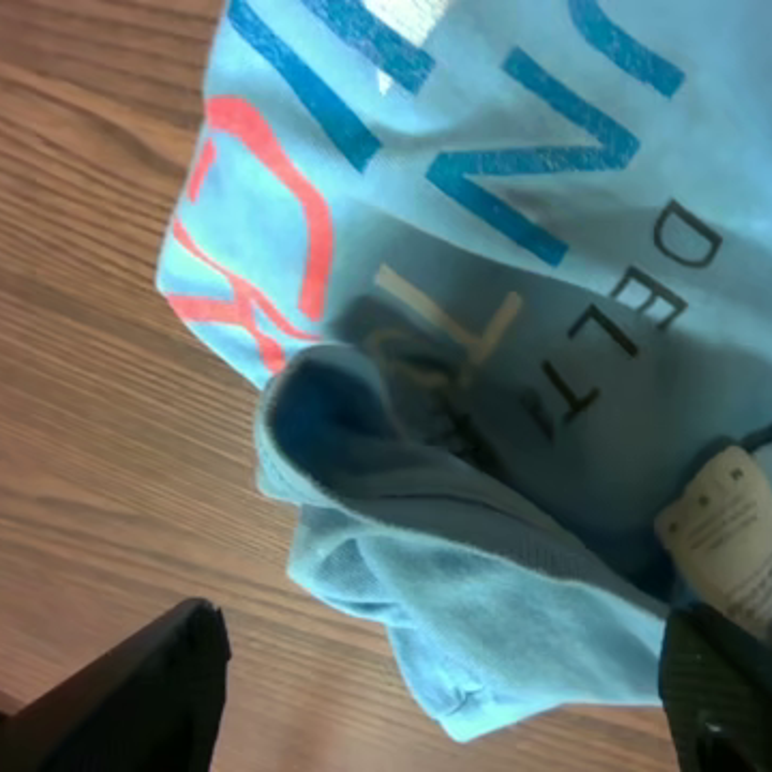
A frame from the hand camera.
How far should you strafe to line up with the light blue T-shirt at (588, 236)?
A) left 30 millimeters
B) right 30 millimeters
B)
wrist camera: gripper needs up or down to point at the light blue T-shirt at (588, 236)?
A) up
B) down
A)
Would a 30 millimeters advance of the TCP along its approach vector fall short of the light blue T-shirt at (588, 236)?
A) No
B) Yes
B)
